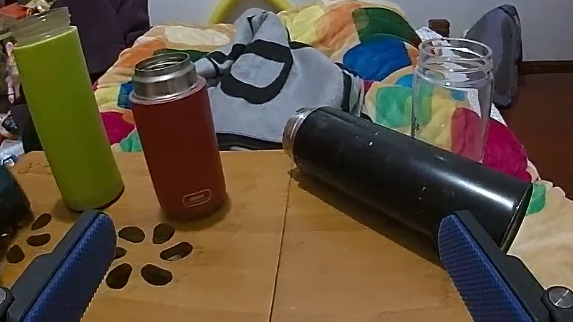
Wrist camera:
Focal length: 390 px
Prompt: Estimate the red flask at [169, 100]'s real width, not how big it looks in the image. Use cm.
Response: Around 5.8 centimetres across.

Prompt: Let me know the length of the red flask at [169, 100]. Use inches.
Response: About 5.3 inches, I think.

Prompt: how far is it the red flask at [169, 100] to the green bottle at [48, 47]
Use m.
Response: ~0.113 metres

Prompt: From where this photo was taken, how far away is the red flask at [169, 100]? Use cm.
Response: 26.3 centimetres, roughly.

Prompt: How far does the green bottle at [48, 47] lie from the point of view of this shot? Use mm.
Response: 265 millimetres from the camera.

